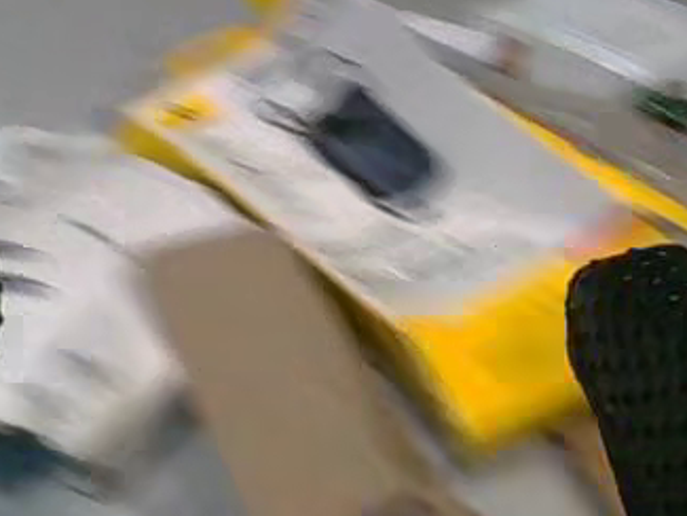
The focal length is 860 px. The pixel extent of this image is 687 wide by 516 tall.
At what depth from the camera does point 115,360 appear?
0.20 meters

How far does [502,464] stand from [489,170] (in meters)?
0.10

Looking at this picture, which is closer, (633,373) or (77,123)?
(633,373)

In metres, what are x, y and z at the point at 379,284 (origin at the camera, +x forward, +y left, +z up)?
(0.252, -0.010, -0.007)

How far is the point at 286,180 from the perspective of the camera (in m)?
0.29

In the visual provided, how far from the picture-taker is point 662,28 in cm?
49.2

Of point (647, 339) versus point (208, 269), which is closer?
point (647, 339)

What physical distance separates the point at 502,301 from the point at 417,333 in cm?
3.1

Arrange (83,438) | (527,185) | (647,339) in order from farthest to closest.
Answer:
(527,185), (83,438), (647,339)

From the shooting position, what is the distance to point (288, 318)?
23.1 cm

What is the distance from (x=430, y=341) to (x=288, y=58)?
0.468ft

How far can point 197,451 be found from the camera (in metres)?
0.22

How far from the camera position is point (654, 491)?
0.09 meters

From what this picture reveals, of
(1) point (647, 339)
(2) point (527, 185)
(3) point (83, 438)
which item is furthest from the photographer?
(2) point (527, 185)

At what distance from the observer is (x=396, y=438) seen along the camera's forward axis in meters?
0.22

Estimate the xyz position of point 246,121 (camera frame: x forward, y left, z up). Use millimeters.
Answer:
(313, 36, 51)

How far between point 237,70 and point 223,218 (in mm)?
103

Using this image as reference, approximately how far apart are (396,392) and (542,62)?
24.6 cm

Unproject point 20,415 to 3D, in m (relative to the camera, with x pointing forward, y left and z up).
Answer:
(0.181, 0.070, -0.034)

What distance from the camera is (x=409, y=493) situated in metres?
0.22

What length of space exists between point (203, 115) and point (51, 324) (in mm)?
136

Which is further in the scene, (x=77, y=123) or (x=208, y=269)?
(x=77, y=123)

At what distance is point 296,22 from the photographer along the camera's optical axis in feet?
1.08
